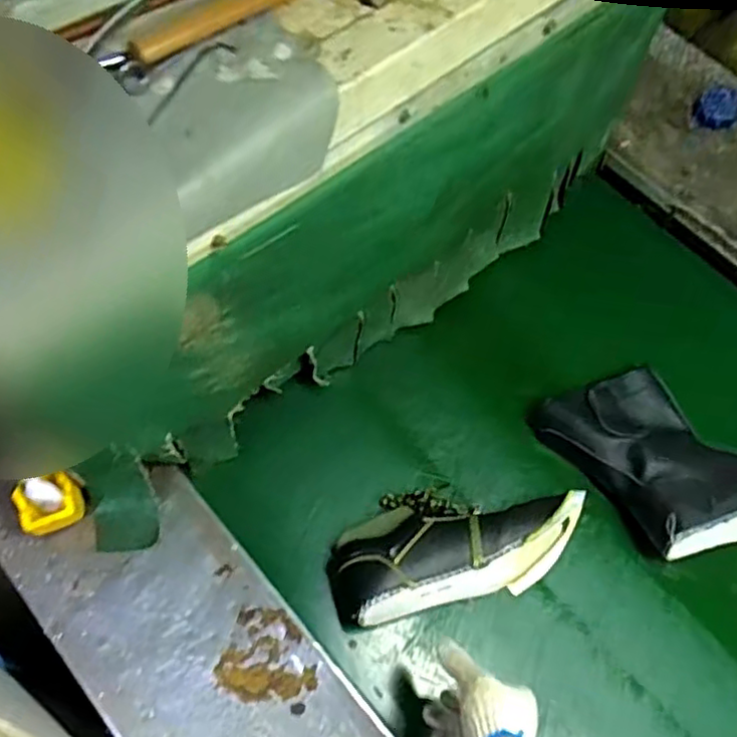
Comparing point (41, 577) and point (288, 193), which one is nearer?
point (288, 193)

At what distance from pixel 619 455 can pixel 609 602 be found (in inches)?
7.06

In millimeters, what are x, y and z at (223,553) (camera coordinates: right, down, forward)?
(-167, 212, 727)

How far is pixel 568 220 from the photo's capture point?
105.7 cm

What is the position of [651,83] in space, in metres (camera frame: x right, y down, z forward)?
(0.416, -0.416, 1.128)

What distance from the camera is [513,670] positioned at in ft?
2.489

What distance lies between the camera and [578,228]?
1049 mm

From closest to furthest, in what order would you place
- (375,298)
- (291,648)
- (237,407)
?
(291,648) < (237,407) < (375,298)

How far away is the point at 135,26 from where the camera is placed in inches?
23.38

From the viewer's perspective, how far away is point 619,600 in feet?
2.640

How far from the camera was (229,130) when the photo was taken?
552 mm

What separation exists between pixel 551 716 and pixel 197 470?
518mm

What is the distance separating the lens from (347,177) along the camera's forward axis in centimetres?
66.6

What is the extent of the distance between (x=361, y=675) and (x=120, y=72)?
25.26 inches

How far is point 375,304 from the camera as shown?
2.817 feet

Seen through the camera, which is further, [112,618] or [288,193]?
[112,618]

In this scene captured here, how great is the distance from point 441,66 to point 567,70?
0.775ft

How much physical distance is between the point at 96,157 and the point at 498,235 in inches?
22.78

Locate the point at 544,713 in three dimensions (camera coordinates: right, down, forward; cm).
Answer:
(20.2, 39.8, 74.1)

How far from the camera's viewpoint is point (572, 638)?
782 millimetres

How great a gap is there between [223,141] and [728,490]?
66.1 centimetres

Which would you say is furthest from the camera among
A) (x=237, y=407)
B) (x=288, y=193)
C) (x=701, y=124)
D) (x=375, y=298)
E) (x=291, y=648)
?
(x=701, y=124)

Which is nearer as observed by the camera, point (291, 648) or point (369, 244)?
point (291, 648)
